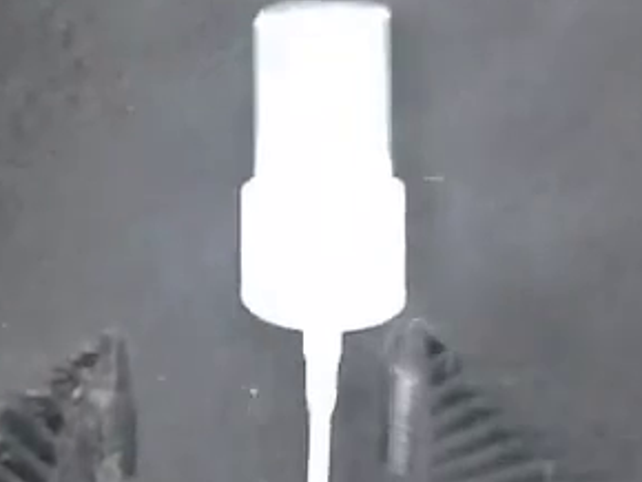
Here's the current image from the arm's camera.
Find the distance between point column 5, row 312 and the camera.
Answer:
15.6 centimetres
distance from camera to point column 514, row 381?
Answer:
17.2 centimetres
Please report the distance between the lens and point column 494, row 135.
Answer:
15.7 centimetres
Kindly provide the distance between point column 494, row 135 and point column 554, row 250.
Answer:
2.2 centimetres
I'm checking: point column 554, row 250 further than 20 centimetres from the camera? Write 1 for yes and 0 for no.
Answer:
0
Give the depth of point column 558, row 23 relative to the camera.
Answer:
15.3 centimetres
